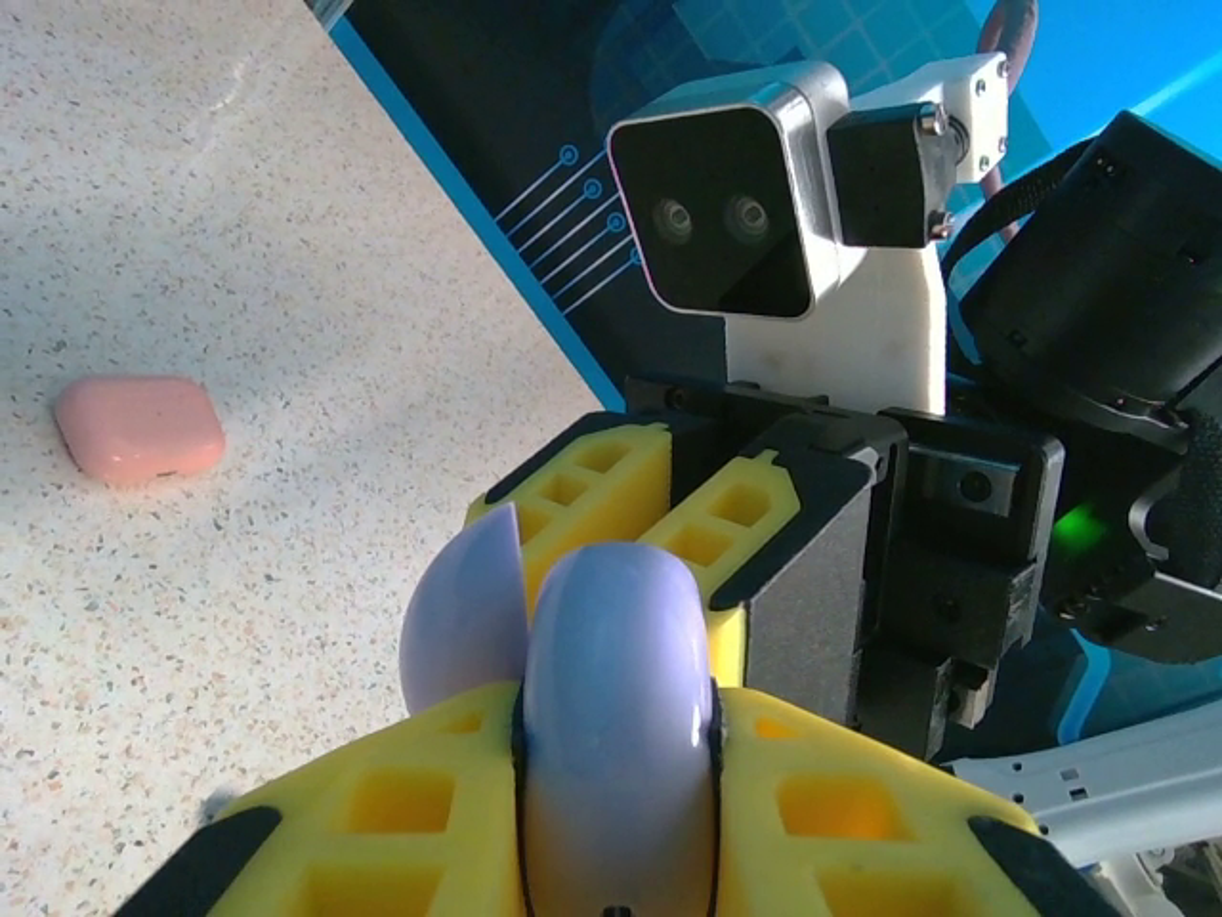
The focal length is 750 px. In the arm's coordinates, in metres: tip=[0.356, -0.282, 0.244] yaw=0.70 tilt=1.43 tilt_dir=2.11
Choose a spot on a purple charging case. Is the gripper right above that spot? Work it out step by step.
Purple charging case: pixel (611, 633)
Where the gripper would land: below the picture
Gap right in the picture ≈ -0.020 m
Gap up in the picture ≈ -0.004 m
Picture right, in the arm's axes = (cos(yaw), sin(yaw)) = (cos(0.70), sin(0.70)) = (0.765, 0.644)
Picture up, in the arm's axes = (-sin(yaw), cos(yaw)) = (-0.644, 0.765)
Move = gap right * picture right + gap up * picture up = -0.020 * (0.765, 0.644) + (-0.004) * (-0.644, 0.765) = (-0.013, -0.016) m
Target = tip + move = (0.356, -0.282) + (-0.013, -0.016) = (0.343, -0.298) m
Length of the move = sqrt((-0.013)^2 + (-0.016)^2) = 0.021 m
Lined up (within 0.02 m)? 0.021 >= 0.02, so no
